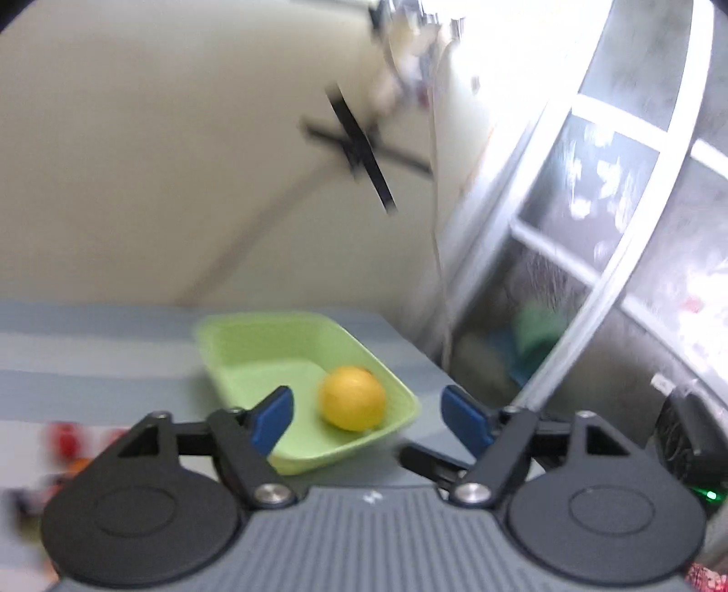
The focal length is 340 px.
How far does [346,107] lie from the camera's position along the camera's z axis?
0.357 metres

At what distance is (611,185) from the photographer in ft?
1.358

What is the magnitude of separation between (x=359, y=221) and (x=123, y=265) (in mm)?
327

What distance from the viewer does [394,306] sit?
0.636m

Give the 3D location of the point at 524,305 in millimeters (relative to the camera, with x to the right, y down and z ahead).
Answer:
(260, -14, 545)

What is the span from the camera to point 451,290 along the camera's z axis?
2.082 feet

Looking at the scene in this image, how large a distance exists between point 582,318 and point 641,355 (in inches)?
4.22

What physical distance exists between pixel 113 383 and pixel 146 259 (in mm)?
155

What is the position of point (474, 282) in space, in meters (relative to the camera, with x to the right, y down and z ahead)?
(0.187, -0.059, 0.609)

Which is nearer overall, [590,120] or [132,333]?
[132,333]

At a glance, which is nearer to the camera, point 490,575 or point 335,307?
point 490,575

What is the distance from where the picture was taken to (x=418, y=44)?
0.300 meters

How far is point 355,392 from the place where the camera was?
0.294 m

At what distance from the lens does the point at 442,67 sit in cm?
38.6

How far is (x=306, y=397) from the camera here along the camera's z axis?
34.6 centimetres

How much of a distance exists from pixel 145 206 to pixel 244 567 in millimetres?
376

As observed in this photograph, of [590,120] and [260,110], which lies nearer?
[260,110]
